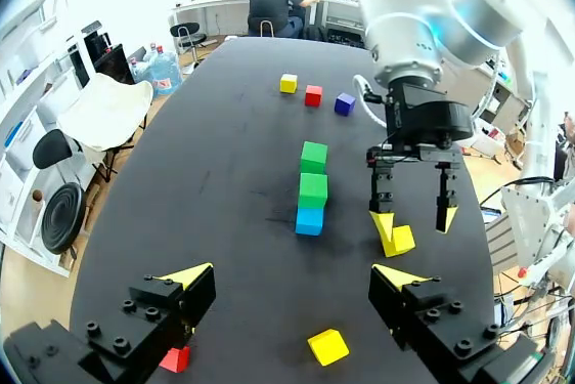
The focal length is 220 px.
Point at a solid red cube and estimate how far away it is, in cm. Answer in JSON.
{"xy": [314, 91], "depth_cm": 38.6}
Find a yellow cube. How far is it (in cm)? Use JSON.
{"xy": [327, 345], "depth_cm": 17.3}
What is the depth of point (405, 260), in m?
0.25
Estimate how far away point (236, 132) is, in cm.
35.7
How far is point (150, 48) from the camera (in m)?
1.47
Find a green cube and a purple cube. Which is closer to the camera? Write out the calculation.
Green cube: at (312, 183), depth ≈ 23.9 cm
Purple cube: at (344, 107), depth ≈ 38.4 cm
Compare the depths: 23.9 < 38.4
Answer: green cube
